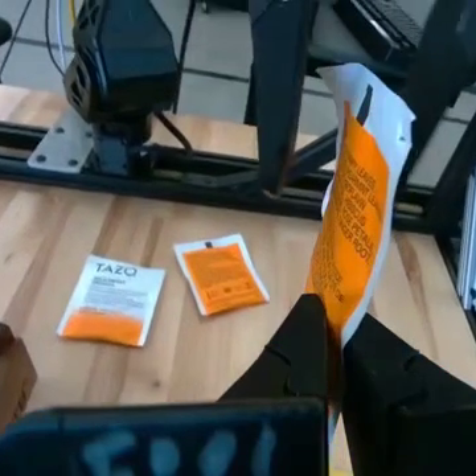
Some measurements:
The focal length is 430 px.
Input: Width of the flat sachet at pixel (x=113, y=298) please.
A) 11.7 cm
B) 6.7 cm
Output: B)
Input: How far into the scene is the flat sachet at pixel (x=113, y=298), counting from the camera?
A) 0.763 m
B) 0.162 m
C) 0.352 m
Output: C)
